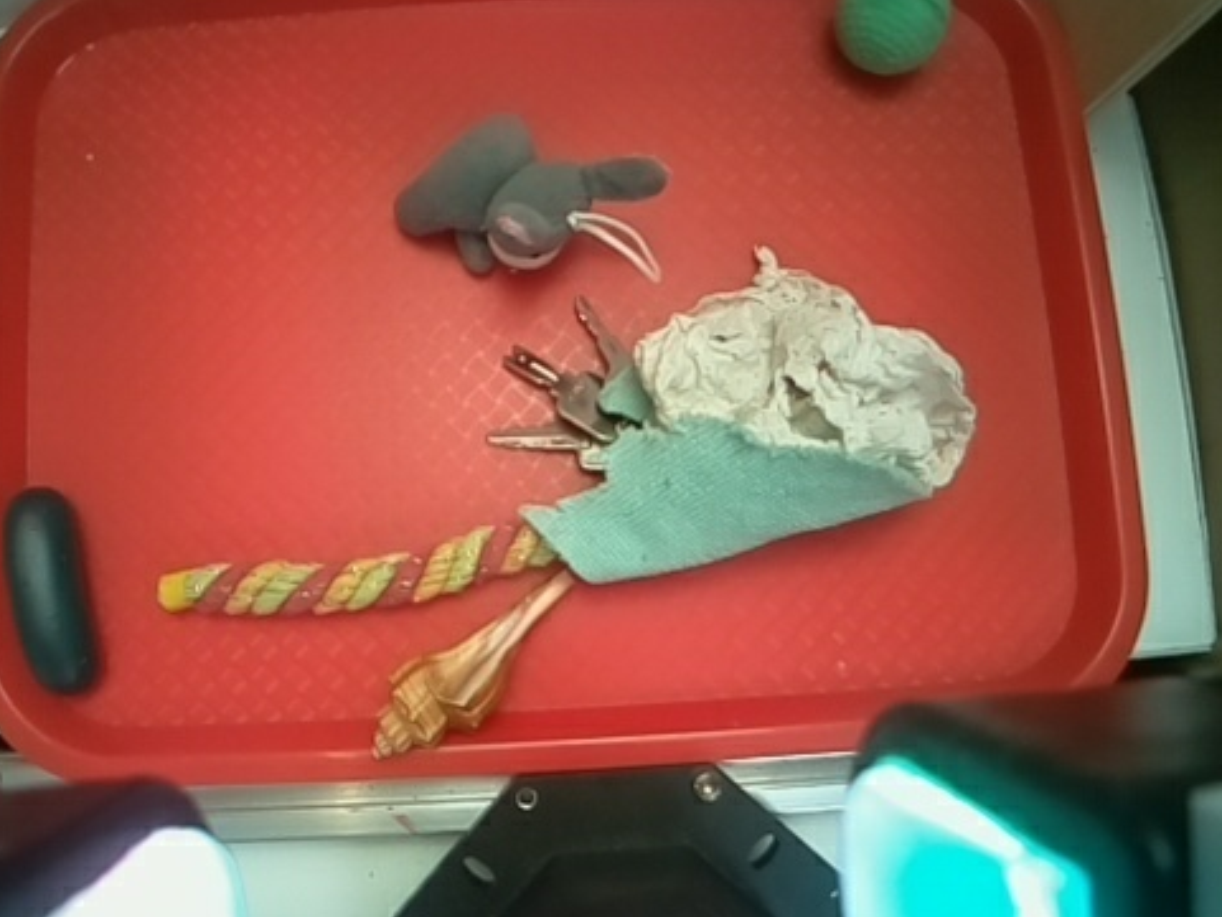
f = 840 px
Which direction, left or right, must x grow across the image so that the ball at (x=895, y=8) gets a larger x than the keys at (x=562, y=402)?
Right.
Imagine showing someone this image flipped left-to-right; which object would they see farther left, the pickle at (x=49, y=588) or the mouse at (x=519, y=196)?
The mouse.
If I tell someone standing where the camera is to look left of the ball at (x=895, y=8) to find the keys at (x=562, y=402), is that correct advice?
Yes.
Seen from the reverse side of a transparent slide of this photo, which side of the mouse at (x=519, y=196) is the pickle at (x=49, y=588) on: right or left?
Right.
